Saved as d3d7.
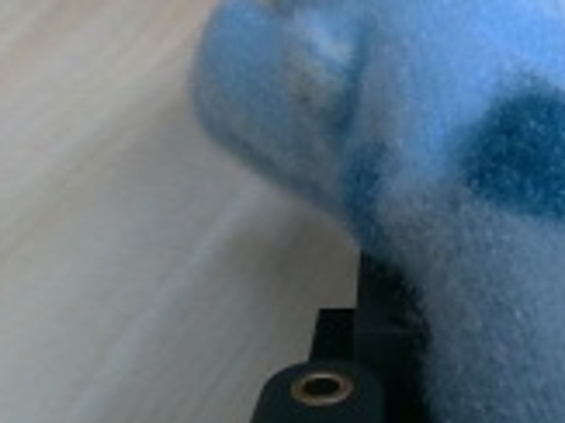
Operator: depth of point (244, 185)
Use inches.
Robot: 6.2 inches.
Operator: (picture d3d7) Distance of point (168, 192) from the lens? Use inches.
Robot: 6.2 inches.
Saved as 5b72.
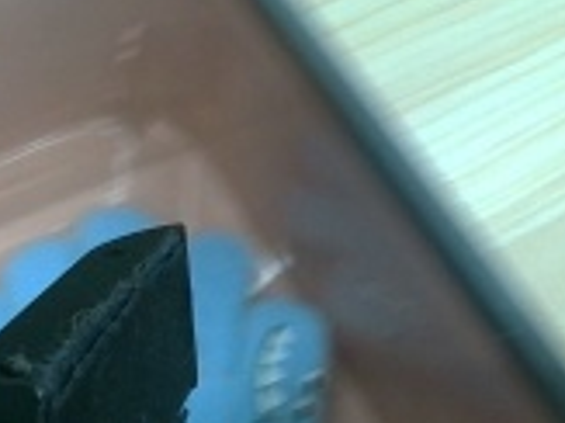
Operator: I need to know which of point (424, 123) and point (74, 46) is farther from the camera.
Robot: Point (424, 123).
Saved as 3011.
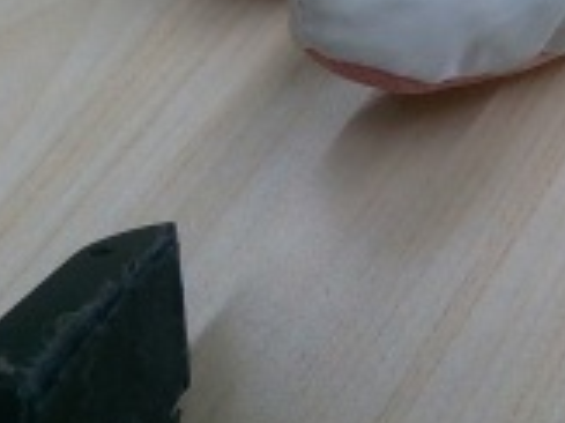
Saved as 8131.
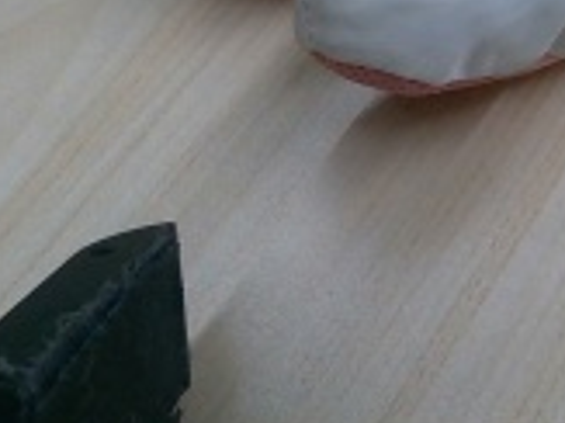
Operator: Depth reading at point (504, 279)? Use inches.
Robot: 4.2 inches.
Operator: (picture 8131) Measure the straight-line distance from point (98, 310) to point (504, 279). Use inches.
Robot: 2.3 inches.
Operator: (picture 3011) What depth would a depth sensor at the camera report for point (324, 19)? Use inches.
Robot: 4.0 inches.
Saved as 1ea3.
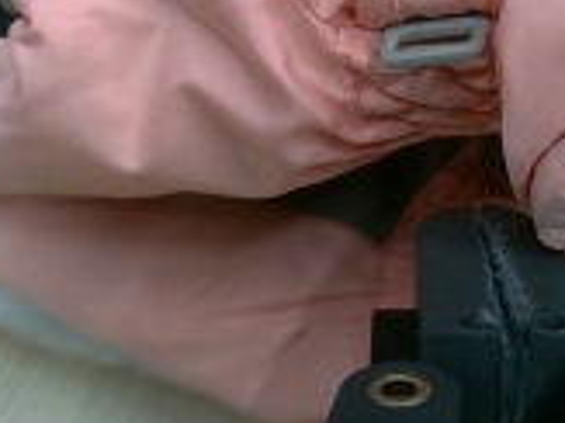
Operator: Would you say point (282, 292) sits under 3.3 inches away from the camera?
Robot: No.
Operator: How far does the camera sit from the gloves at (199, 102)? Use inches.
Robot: 5.2 inches.
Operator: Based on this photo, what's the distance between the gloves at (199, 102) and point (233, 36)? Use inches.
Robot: 0.9 inches.
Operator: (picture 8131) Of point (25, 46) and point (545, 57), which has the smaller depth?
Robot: Point (545, 57).
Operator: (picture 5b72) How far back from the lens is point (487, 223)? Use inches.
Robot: 8.7 inches.
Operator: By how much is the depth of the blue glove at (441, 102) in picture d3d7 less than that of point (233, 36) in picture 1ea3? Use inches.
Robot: 1.3 inches.
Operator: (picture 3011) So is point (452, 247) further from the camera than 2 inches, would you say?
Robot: Yes.
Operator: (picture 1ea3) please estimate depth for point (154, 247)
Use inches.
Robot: 6.6 inches.
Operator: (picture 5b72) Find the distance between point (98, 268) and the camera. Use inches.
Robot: 3.1 inches.
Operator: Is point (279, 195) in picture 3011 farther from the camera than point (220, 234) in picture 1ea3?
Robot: No.
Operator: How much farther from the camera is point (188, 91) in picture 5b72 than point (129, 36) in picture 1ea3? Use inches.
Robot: 3.7 inches.
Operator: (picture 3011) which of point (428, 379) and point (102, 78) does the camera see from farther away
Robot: Point (102, 78).
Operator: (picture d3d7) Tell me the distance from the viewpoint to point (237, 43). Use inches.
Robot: 4.3 inches.
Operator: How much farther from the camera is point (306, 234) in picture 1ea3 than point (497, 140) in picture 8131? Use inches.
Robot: 2.0 inches.
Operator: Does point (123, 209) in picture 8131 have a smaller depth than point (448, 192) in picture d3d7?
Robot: No.
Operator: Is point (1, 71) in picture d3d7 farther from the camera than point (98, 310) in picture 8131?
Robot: Yes.
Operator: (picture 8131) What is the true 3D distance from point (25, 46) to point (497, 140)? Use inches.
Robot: 3.3 inches.
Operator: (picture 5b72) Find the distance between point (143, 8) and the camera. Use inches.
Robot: 7.5 inches.
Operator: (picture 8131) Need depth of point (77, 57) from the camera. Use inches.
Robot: 5.4 inches.
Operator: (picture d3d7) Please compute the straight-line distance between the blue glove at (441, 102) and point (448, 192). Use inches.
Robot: 0.4 inches.
